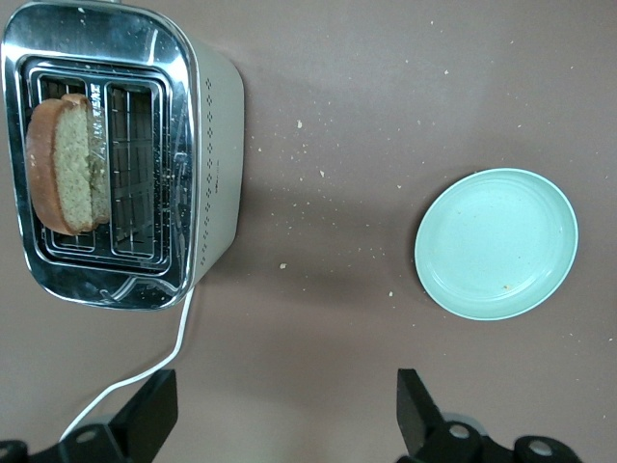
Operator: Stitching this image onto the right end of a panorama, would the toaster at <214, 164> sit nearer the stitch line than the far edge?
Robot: Yes
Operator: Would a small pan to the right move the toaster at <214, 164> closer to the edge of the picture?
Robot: Yes
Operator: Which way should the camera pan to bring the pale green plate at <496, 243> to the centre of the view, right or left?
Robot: Right
